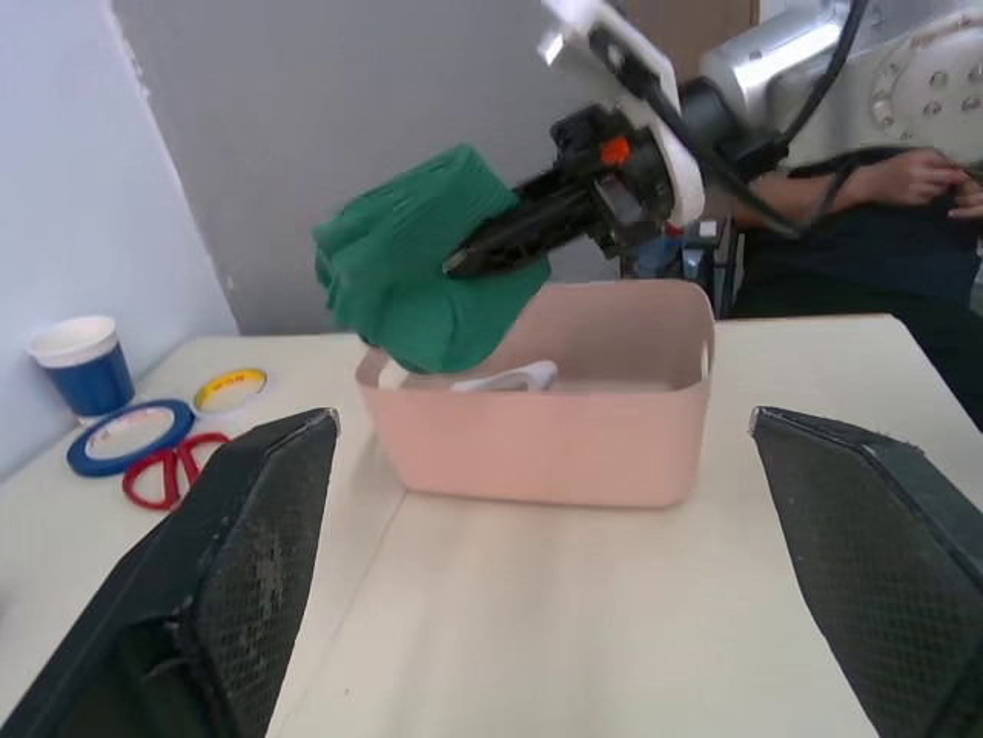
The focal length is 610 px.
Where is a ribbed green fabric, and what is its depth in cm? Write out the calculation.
Position in the image: (384, 249)
Edge pixels: (387, 183), (478, 361)
Size in pixels = sqrt((478 - 387)^2 + (361 - 183)^2) = 200 px
Real size: about 9.4 cm
Depth = focal length * real size / size in pixels = 610 * 9.4 / 200 = 28.7 cm
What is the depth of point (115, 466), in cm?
57.9
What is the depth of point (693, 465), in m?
0.402
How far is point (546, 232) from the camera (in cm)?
27.5
